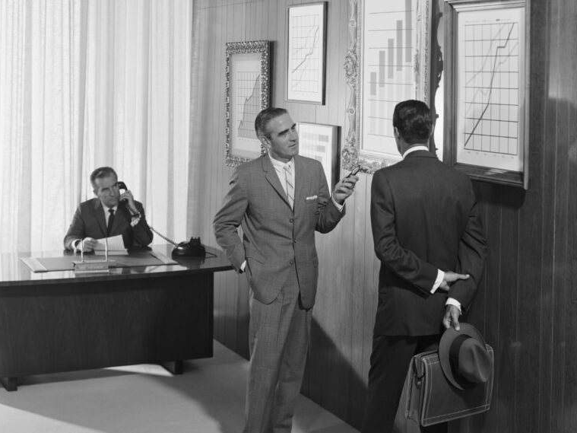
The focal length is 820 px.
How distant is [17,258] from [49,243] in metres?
1.36

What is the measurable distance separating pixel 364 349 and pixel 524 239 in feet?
4.84

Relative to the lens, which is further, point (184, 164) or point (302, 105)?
point (184, 164)

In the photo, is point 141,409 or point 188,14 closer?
point 141,409

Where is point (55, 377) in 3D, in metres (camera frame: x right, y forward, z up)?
(-1.56, 5.46, -1.07)

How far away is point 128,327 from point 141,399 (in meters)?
0.47

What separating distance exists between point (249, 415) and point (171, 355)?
57.6 inches

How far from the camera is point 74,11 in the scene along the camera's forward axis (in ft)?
21.5

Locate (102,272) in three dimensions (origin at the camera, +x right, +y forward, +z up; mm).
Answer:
(-1121, 4922, -334)

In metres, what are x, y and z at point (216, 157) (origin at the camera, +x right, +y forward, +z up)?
(-0.57, 6.40, 0.46)

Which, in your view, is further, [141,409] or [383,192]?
[141,409]

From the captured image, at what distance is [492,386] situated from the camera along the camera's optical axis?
3.56 metres

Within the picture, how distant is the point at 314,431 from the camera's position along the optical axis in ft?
15.0

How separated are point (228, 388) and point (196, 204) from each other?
191 cm

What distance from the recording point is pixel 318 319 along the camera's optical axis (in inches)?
197

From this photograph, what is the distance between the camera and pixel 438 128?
3.78 metres

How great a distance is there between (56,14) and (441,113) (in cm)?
389

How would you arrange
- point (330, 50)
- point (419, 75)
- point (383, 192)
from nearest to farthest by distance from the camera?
point (383, 192)
point (419, 75)
point (330, 50)

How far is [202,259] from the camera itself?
5.48 metres

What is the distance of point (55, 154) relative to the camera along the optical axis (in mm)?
6575

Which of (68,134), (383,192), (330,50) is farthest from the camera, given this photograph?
(68,134)

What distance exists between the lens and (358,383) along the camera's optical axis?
461cm

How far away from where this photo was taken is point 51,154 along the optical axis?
6567 millimetres
